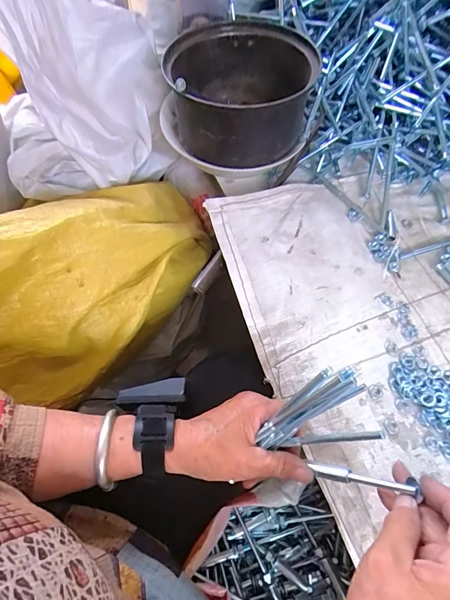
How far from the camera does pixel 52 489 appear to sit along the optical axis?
29.6 cm

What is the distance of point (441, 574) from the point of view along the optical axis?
0.685 ft

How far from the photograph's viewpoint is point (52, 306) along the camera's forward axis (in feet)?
1.319

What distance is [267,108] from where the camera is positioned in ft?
1.173

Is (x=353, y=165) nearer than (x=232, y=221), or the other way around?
(x=232, y=221)

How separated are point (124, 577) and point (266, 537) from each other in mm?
209

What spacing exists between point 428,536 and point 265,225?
0.324 m

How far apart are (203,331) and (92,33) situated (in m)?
0.438

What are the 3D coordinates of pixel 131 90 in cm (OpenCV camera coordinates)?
(-12.3, -27.6, 48.2)

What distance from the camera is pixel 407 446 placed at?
0.353 metres

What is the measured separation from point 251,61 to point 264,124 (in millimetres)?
144

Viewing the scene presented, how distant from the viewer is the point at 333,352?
0.379 m

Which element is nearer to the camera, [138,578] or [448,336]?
[138,578]

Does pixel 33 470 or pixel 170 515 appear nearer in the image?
pixel 33 470

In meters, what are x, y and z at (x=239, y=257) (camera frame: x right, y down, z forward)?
(0.016, -0.048, 0.415)

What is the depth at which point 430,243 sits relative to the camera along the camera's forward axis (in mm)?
458

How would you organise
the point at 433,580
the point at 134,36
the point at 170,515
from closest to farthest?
the point at 433,580, the point at 134,36, the point at 170,515

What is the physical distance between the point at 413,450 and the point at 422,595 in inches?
6.35

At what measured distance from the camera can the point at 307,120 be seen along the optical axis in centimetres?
44.2

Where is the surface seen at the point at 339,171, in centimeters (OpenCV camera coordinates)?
(15.6, -17.5, 50.1)

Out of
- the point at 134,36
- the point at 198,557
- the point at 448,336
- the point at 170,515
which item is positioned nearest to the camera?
the point at 198,557

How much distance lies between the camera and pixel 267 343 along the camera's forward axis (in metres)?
0.383

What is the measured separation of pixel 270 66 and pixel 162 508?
62.1 centimetres
